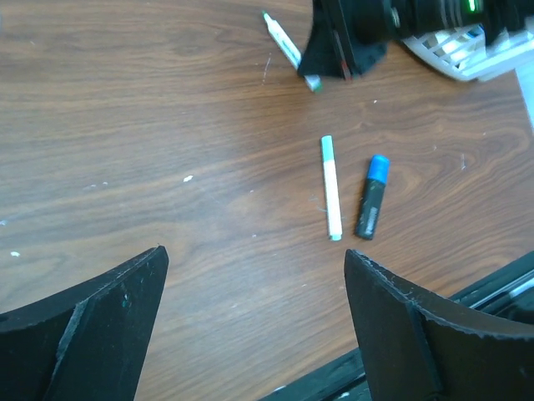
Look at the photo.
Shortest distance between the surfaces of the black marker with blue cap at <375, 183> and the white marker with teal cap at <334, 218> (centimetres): 2.3
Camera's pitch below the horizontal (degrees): 65
